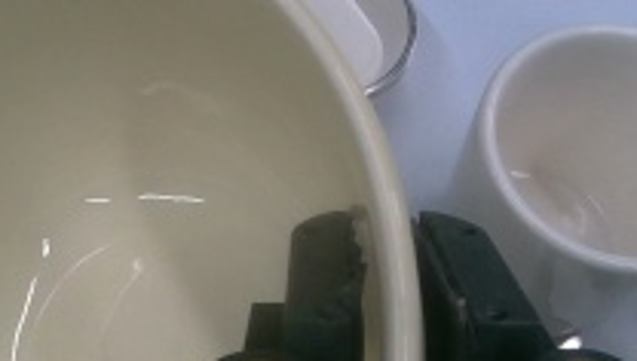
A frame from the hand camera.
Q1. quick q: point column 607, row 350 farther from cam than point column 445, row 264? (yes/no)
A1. Yes.

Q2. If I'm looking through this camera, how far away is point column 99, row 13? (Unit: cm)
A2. About 9.4 centimetres from the camera.

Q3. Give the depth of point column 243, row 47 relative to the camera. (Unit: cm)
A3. Approximately 9.2 centimetres.

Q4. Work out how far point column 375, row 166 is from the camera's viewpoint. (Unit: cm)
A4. Roughly 7.8 centimetres.

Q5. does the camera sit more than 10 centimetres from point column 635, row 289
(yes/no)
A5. Yes.

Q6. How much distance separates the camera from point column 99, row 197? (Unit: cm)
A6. That's 12.9 centimetres.

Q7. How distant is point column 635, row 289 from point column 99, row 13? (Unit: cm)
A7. Somewhere around 12.3 centimetres.

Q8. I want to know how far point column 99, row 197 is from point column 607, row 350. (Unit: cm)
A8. Around 15.0 centimetres.

